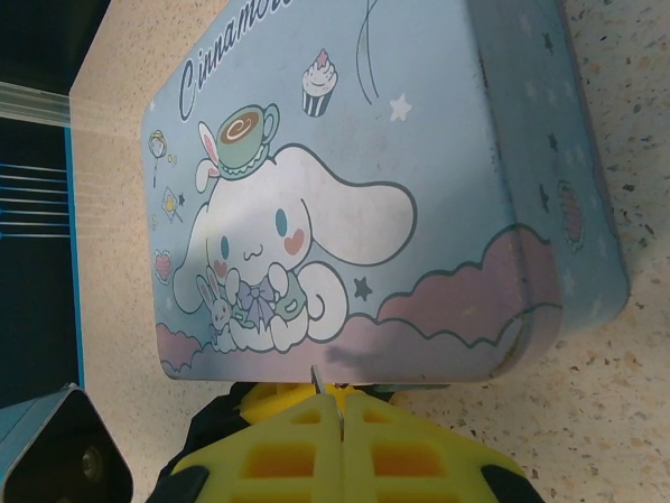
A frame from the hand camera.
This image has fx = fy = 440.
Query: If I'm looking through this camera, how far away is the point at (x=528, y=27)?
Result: 107 millimetres
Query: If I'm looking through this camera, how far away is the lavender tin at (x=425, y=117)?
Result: 89 millimetres
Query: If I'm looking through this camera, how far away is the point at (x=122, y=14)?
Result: 481 millimetres
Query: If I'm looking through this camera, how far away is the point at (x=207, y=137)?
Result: 159 millimetres
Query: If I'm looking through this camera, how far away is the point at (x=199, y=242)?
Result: 165 millimetres
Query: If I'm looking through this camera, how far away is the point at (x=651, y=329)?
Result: 123 millimetres
